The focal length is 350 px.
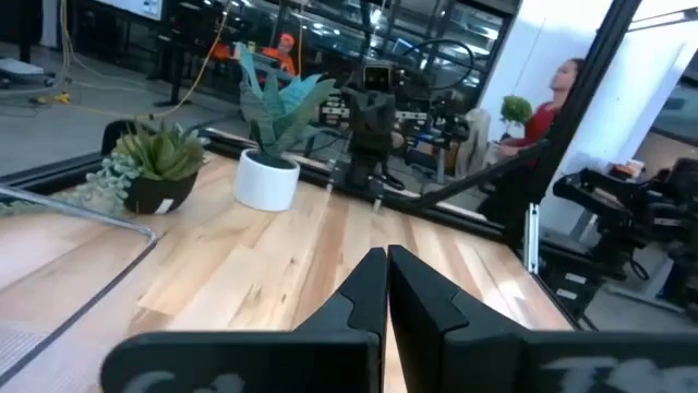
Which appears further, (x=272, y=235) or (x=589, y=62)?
(x=589, y=62)

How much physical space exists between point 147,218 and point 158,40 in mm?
4001

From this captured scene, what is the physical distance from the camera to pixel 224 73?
380.3cm

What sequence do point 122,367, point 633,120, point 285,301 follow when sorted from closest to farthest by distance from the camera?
point 122,367 → point 285,301 → point 633,120

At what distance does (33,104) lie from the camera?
2.778m

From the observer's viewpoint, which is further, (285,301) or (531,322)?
(531,322)

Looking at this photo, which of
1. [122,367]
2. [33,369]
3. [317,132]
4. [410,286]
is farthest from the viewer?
[317,132]

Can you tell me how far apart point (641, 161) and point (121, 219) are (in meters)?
4.137

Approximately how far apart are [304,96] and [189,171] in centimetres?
20.5

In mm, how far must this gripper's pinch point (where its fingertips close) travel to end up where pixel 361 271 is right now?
25

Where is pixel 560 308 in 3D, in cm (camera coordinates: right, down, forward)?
(33.5, 17.3, 56.4)

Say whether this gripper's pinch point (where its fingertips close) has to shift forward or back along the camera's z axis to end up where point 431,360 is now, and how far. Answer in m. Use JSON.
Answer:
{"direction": "back", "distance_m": 0.045}

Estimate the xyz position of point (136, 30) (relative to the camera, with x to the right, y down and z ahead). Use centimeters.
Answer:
(-242.8, -192.4, 394.4)

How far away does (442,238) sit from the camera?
0.695m

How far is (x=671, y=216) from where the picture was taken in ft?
2.241

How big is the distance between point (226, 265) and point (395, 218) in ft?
1.288

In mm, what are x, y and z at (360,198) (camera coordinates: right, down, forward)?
(18, -5, 761)

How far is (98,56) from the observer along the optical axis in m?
3.981

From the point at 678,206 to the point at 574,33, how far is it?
12.249 feet

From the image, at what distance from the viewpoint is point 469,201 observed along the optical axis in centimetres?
82.7

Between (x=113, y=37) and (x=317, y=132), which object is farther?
(x=113, y=37)

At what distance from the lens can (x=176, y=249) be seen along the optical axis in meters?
0.397

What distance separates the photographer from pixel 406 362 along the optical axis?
0.083m

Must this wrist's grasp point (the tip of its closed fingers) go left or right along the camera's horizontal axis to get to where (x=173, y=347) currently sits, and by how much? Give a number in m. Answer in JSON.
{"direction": "left", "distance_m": 0.028}

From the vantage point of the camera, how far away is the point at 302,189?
2.316ft

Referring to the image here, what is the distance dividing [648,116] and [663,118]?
4.65 inches

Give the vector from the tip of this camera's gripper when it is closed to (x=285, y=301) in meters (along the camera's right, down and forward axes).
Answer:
(-0.081, 0.088, 0.265)
